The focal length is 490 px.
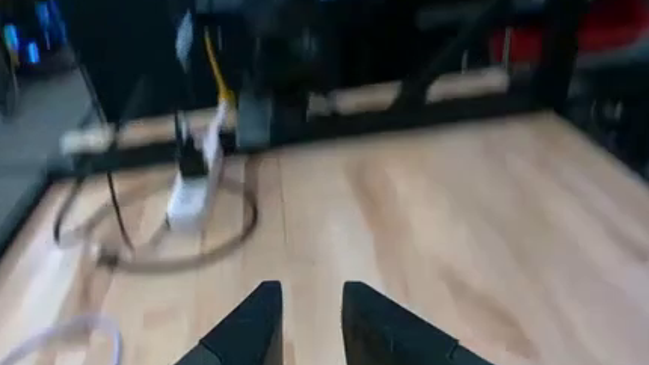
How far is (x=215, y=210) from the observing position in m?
0.591

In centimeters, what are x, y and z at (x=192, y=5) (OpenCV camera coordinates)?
(-13.4, -17.9, 49.4)

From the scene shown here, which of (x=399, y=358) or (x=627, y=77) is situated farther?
(x=627, y=77)

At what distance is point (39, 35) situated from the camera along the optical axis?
411.7 centimetres

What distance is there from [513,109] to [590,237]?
0.927 feet

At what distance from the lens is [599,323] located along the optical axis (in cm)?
40.1

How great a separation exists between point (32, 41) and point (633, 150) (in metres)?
4.645

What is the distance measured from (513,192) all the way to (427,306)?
210mm

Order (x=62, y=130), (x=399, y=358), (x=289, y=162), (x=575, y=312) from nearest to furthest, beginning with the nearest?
(x=399, y=358) < (x=575, y=312) < (x=289, y=162) < (x=62, y=130)

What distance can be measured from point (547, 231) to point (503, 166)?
134mm

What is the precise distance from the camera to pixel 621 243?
0.481m

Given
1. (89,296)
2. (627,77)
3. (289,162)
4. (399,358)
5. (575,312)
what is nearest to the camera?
(399,358)

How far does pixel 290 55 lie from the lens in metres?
0.638

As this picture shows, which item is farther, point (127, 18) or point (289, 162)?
point (127, 18)

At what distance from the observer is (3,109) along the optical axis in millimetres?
3515

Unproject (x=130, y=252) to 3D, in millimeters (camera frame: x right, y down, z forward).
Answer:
(-219, 79, 527)

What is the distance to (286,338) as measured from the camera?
407 millimetres

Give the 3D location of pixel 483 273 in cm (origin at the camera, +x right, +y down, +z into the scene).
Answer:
(14.3, 8.4, 45.9)

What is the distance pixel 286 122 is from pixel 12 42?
438.4 cm

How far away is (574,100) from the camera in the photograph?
730mm

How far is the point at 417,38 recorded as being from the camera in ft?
3.456

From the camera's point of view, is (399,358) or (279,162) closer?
(399,358)

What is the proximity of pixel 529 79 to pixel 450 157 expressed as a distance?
241 mm
